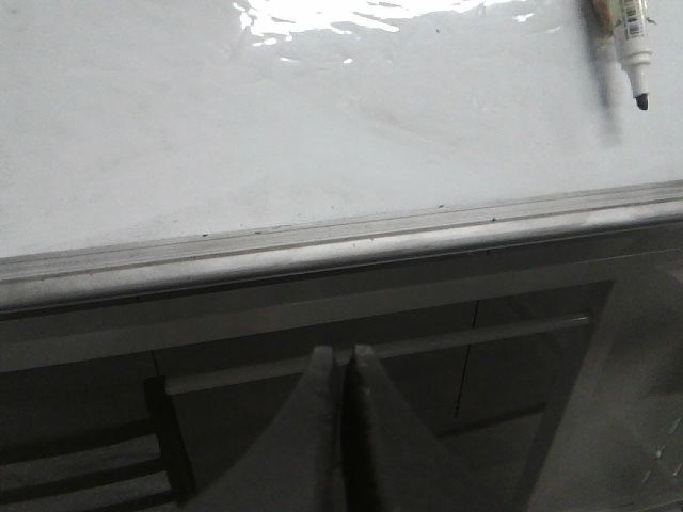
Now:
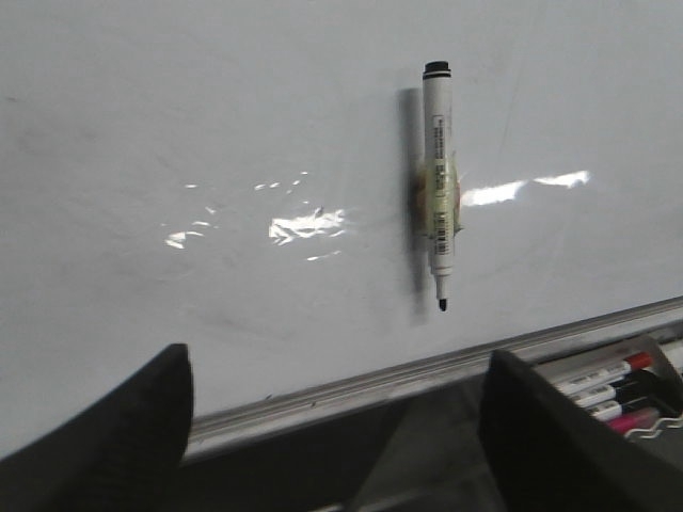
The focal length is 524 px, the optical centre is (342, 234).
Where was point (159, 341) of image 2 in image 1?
[324, 131]
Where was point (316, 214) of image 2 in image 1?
[477, 11]
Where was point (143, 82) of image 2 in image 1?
out of view
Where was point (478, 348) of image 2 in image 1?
out of view
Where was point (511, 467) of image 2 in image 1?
on the gripper
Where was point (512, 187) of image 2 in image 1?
out of view
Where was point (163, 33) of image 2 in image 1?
out of view
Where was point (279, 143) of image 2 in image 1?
out of view
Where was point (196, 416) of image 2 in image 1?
[363, 218]
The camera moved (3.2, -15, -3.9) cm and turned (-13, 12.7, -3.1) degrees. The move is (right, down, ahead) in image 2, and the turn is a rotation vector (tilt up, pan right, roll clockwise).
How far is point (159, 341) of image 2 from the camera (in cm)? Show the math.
In image 1: (324, 131)
Lens distortion: small
Without the rotation = (324, 131) rotated by (13, -12.7, 3.1) degrees = (208, -11)
Parallax in y = -11 − 341 = -352 px
Pixels from centre = -11 − 234 = -245 px
Depth = (focal length × move down − pixels from centre × move ahead) ÷ parallax = (524 × (-15) − (-245) × (-3.9)) ÷ (-352) = (-7860 − 955.5) ÷ (-352) = -8815.5 ÷ (-352) = 25.0 cm
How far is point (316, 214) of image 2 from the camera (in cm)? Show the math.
In image 1: (477, 11)
Lens distortion: small
Without the rotation = (477, 11) rotated by (13, -12.7, 3.1) degrees = (383, -130)
Parallax in y = -130 − 214 = -344 px
Pixels from centre = -130 − 234 = -364 px
Depth = (focal length × move down − pixels from centre × move ahead) ÷ parallax = (524 × (-15) − (-364) × (-3.9)) ÷ (-344) = (-7860 − 1419.6) ÷ (-344) = -9279.6 ÷ (-344) = 27.0 cm
